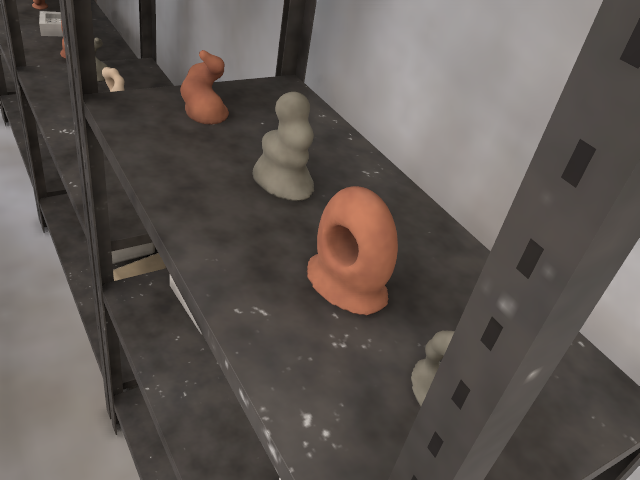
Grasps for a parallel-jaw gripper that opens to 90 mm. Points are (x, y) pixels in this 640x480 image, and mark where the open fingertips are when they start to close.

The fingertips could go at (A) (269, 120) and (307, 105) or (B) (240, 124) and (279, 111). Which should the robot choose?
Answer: A

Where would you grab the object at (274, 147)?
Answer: [[267, 108], [311, 123]]

